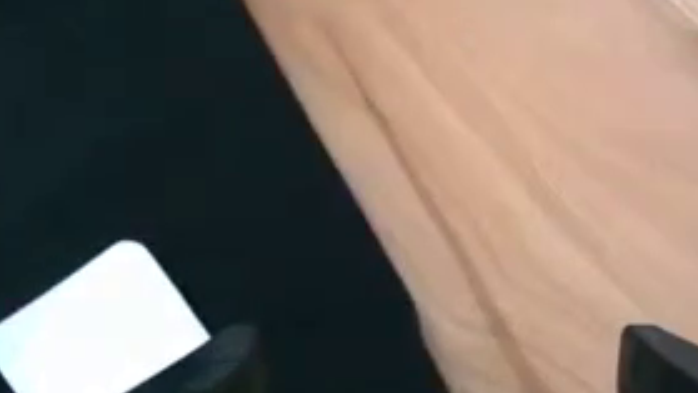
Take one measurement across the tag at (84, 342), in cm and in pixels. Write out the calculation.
True span: about 3.8 cm
Edges: (13, 389), (174, 284)
Span in pixels = sqrt((174 - 13)^2 + (389 - 284)^2) = 192 px
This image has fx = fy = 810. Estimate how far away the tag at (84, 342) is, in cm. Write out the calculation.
Depth = focal length * true span / span in pixels = 810 * 3.8 / 192 = 16.0 cm
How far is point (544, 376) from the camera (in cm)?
14.7
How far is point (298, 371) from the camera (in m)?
0.152
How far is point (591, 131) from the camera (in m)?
0.174
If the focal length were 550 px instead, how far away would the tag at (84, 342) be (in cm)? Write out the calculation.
Depth = focal length * true span / span in pixels = 550 * 3.8 / 192 = 10.9 cm
